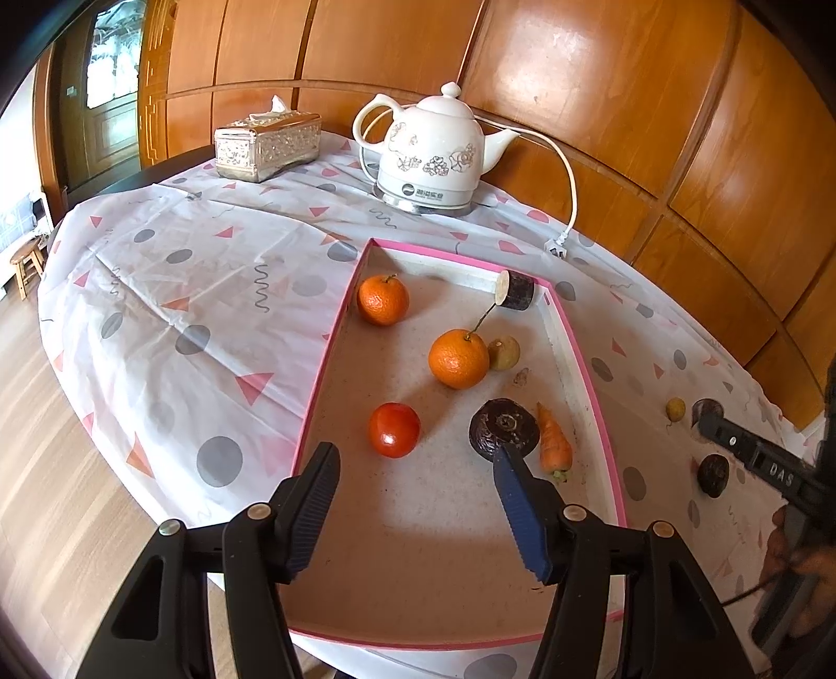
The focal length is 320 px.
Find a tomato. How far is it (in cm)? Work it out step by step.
Pixel: (393, 425)
Edge pixels: (394, 402), (394, 457)
Span in the image = 457 - 402 = 55 px
Actual span ≈ 3.0 cm
Distance from the camera = focal length · actual span / span in the image = 320 · 3.0 / 55 = 17.5 cm
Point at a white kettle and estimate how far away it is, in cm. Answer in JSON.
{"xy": [437, 152], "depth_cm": 34.3}
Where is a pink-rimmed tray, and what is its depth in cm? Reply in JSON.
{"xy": [416, 562], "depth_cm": 14.2}
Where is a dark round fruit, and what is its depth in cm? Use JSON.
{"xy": [500, 423], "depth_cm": 18.3}
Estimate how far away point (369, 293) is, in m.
0.223
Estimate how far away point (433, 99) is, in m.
0.324
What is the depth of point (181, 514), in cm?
13.9
